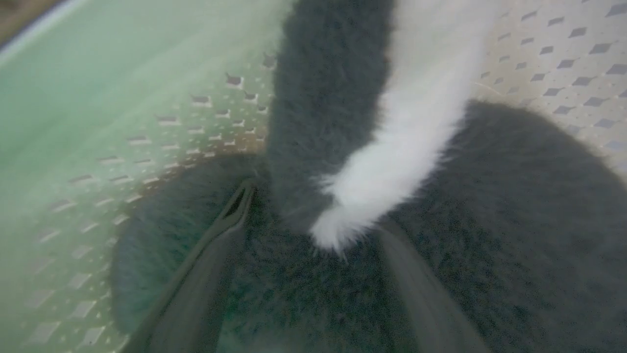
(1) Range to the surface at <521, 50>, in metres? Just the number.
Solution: 0.118
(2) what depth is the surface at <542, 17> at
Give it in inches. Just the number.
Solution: 3.9
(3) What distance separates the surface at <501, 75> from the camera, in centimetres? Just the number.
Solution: 13.6
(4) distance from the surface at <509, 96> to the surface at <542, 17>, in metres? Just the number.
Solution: 0.053
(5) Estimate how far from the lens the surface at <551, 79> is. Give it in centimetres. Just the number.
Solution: 12.1
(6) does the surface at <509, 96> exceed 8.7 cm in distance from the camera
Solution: Yes
